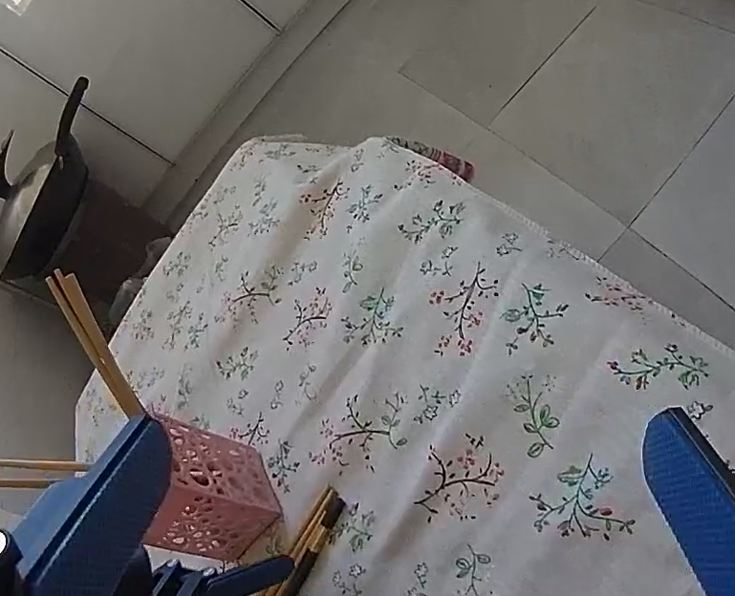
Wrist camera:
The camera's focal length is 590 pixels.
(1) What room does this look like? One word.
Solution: Kitchen
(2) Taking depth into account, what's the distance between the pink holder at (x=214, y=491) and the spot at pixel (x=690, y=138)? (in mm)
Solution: 603 millimeters
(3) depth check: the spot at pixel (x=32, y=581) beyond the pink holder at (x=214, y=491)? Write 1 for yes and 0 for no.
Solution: 0
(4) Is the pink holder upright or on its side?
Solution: The pink holder is lying on its side.
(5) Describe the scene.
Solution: A table covered with a white cloth printed with small flowering branches stands on a grey tiled floor. A pink perforated holder and some thin wooden sticks are at the lower left, between two blue gripper fingers. A dark wok-like pan sits in the background on the left.
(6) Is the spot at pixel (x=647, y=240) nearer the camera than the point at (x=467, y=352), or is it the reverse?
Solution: the point at (x=467, y=352)
